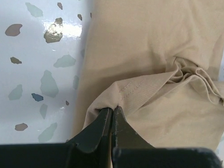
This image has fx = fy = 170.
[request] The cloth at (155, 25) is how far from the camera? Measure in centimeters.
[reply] In this image, the depth of the cloth at (155, 25) is roughly 19.1 cm.
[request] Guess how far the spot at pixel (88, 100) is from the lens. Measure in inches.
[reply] From where the picture was taken, the spot at pixel (88, 100) is about 7.1 in away.
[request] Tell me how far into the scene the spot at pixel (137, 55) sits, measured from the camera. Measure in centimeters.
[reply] The estimated depth of the spot at pixel (137, 55) from the camera is 19.0 cm.
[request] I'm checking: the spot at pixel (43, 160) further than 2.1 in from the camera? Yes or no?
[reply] No
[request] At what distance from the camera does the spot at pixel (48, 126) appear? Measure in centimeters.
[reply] The camera is separated from the spot at pixel (48, 126) by 17.9 cm.
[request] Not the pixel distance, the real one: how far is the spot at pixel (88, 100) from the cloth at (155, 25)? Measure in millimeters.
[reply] Measured in 3D, the distance from the spot at pixel (88, 100) to the cloth at (155, 25) is 111 mm.
